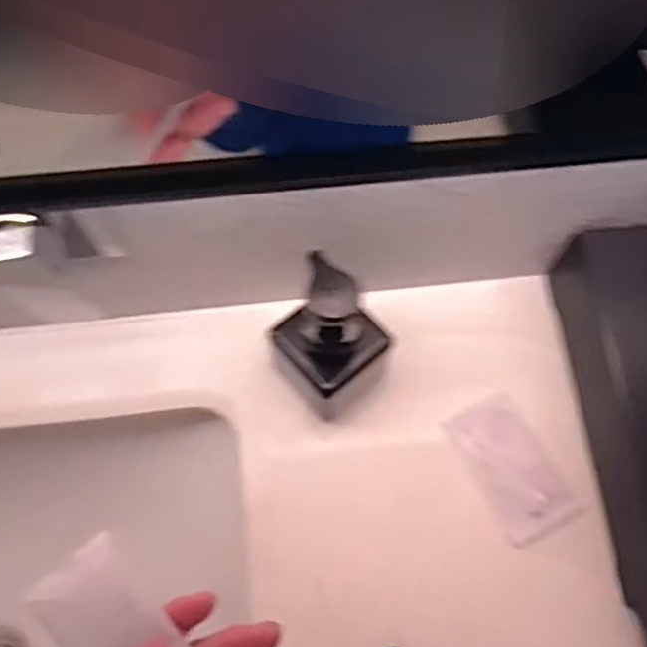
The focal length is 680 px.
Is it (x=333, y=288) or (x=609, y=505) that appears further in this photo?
(x=609, y=505)

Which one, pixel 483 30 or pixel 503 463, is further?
pixel 483 30

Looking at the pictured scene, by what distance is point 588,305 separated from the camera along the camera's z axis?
0.512 meters

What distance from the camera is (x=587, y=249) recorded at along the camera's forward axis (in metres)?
0.509

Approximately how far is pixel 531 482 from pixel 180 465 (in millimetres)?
286

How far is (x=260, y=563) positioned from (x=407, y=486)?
0.408ft

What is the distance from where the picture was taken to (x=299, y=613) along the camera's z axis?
1.572 ft

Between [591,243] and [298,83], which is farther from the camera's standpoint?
[298,83]

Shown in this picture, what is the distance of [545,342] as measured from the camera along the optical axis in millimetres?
546

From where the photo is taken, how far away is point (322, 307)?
41.2 centimetres

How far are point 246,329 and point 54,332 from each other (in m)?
0.154

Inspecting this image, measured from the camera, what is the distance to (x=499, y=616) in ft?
1.606

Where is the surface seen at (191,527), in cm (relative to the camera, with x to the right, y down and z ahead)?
(-11.2, 17.3, 57.2)

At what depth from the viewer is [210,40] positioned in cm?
51.9

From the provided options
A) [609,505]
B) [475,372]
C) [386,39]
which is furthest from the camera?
[386,39]

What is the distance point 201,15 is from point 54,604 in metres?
0.410

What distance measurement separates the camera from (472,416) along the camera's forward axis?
0.520 metres

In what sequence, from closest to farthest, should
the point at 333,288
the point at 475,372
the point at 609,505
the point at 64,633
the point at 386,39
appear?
the point at 64,633
the point at 333,288
the point at 609,505
the point at 475,372
the point at 386,39

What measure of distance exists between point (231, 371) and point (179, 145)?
0.585 feet

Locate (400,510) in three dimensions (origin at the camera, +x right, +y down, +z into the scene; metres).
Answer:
(0.059, 0.143, 0.516)

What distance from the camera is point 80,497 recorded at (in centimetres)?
55.8

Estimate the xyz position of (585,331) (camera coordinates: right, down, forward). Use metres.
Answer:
(0.201, 0.007, 0.519)
